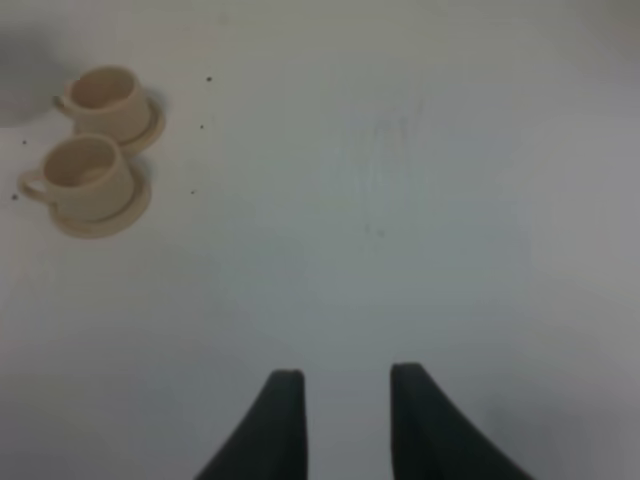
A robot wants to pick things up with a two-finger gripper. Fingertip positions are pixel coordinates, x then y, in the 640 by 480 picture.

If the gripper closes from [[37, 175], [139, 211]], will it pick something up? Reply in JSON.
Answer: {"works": true}

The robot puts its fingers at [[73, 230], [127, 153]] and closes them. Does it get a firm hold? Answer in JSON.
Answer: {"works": true}

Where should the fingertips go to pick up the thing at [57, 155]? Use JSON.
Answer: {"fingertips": [[37, 208], [143, 168]]}

